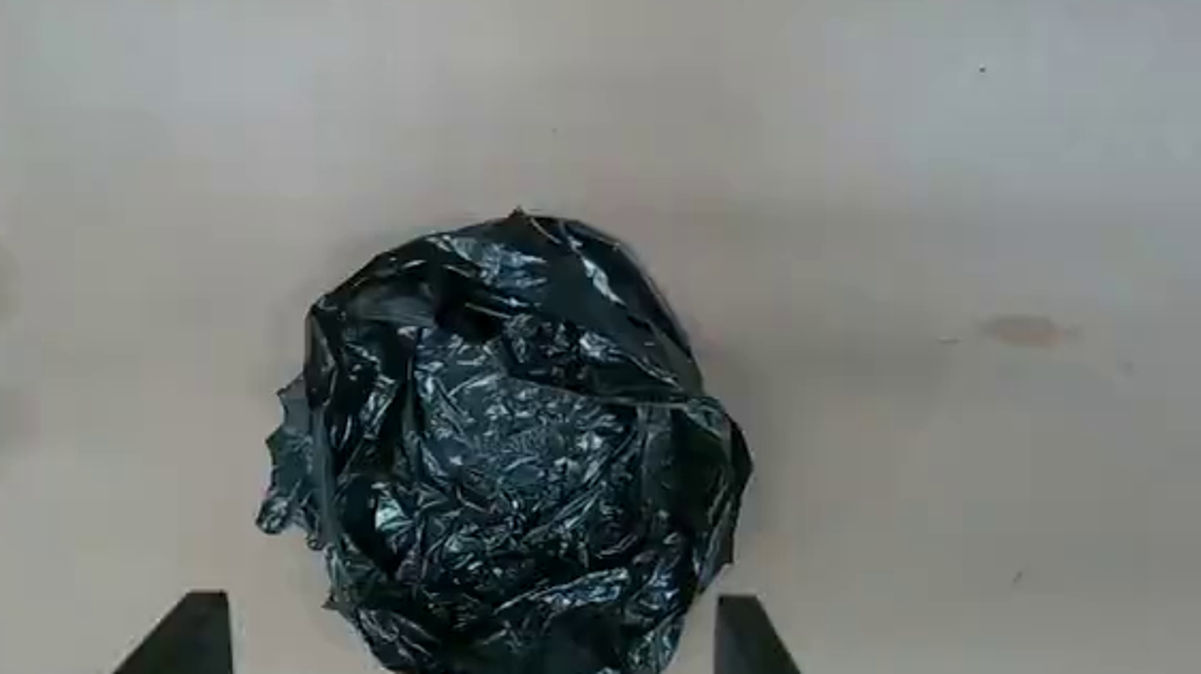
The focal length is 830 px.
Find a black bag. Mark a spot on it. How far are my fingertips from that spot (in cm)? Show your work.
Where the fingertips would meet: at (478, 609), depth ≈ 15.6 cm
Black bag: at (510, 468), depth ≈ 63.2 cm
Forward = object depth − fingertip depth = 63.2 − 15.6 = 47.6 cm
Right of the fingertips ≈ 0.0 cm
Down from the fingertips ≈ 4.7 cm
Straight-line distance = √(forward² + right² + down²) = √(47.6² + 0.0² + 4.7²) = 47.8 cm
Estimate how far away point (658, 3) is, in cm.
55.4
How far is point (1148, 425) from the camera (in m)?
0.628
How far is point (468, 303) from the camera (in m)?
0.519
